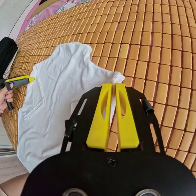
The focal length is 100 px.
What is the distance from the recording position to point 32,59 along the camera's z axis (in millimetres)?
459

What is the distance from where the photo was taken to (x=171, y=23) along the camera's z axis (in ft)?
0.54

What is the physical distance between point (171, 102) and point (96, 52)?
0.23 meters

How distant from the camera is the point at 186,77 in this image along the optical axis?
0.15 metres

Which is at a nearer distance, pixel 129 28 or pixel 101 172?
pixel 101 172

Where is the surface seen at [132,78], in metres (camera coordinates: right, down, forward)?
(0.075, -0.041, 0.205)

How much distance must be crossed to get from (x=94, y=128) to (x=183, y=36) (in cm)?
27.3

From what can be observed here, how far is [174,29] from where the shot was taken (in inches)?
6.31

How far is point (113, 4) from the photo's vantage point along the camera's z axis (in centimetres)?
25.7

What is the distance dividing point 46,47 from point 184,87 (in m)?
0.54

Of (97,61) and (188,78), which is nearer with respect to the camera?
(188,78)

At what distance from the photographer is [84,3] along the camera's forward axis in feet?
1.11

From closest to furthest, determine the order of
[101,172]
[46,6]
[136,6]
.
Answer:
1. [101,172]
2. [136,6]
3. [46,6]

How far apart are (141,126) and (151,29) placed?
24.9 centimetres

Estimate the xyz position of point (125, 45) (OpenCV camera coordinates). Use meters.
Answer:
(0.066, -0.130, 0.220)

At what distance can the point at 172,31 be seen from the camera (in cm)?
16.3

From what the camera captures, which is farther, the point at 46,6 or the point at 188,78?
the point at 46,6

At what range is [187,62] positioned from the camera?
14.8cm

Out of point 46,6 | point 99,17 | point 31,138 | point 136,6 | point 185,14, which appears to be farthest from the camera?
point 46,6

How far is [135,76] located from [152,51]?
0.236 feet

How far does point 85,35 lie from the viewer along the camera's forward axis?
29.0 centimetres

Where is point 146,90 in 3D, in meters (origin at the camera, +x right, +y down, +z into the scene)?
(0.100, -0.014, 0.189)

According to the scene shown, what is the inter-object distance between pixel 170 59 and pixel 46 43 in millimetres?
529
